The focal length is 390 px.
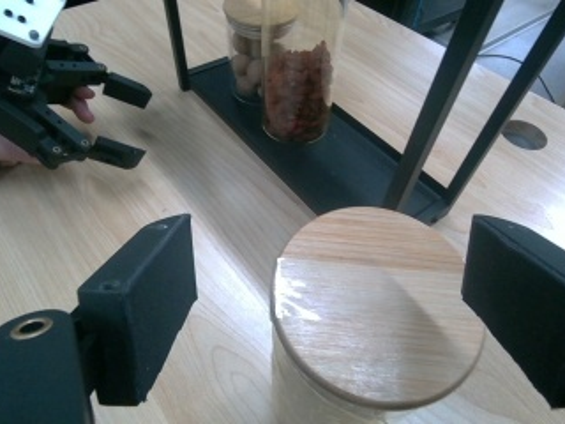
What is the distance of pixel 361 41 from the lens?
506 millimetres

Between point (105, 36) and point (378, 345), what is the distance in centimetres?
51.9

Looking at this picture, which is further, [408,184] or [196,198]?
[196,198]

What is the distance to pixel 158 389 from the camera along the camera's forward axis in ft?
0.77

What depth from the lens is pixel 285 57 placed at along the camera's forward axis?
0.949 ft

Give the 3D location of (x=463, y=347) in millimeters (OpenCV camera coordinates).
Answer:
(49, 37, 102)

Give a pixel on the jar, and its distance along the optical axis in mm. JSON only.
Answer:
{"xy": [375, 318], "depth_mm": 106}

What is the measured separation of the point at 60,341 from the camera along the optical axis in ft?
0.19

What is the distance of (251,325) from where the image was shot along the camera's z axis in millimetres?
260

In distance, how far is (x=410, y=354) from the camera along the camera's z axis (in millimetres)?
100

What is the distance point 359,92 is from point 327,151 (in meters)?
0.12

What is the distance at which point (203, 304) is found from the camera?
268 millimetres

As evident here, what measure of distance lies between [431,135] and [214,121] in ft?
0.88

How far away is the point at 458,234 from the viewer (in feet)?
1.03

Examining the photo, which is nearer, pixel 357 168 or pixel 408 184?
pixel 408 184

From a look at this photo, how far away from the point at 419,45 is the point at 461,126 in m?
0.17

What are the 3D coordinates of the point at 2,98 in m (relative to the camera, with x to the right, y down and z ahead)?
(-0.188, -0.077, 0.265)
